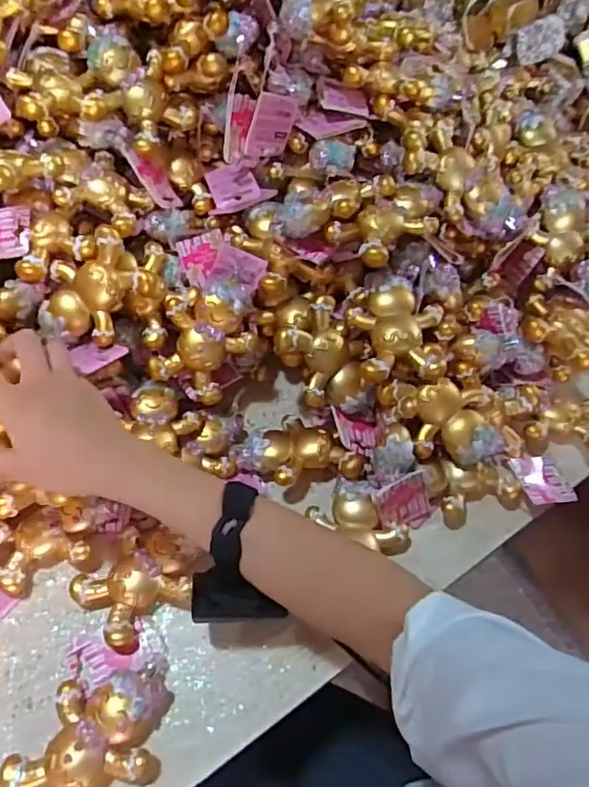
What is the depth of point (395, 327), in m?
0.483
